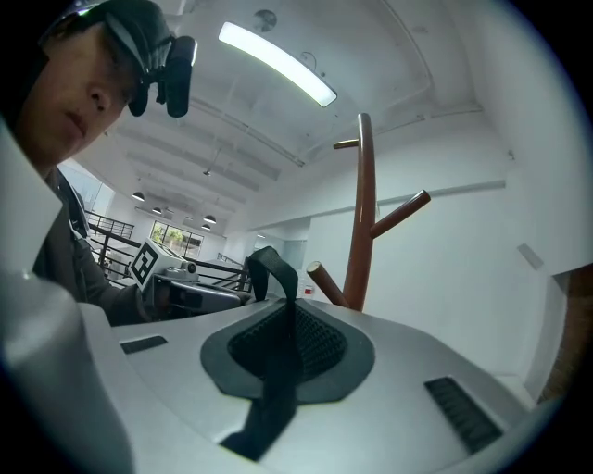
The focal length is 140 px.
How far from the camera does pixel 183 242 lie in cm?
465.8

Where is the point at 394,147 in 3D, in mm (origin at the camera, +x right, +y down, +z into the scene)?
(1151, -976, 1257)

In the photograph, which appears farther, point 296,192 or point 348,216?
point 296,192

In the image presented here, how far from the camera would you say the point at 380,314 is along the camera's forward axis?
1.025 m

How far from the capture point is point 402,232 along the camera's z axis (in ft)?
3.553

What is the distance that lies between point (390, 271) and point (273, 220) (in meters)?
2.503

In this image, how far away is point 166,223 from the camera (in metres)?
4.309

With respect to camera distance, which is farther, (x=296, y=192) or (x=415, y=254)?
(x=296, y=192)

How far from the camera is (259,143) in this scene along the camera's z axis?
2.668 metres

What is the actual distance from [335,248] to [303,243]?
333.1cm

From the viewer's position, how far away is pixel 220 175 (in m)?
4.107

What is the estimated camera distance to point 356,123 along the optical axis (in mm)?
1418

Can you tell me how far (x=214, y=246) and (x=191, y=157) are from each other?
351.2 cm

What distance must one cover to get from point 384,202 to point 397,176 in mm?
307

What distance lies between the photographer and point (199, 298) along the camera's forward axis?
16.2 cm

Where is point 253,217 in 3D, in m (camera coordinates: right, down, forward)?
(-1.274, -0.501, 4.349)

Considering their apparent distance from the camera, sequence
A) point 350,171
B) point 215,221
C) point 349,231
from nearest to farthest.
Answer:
point 349,231 < point 350,171 < point 215,221

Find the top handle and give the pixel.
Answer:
(271,269)
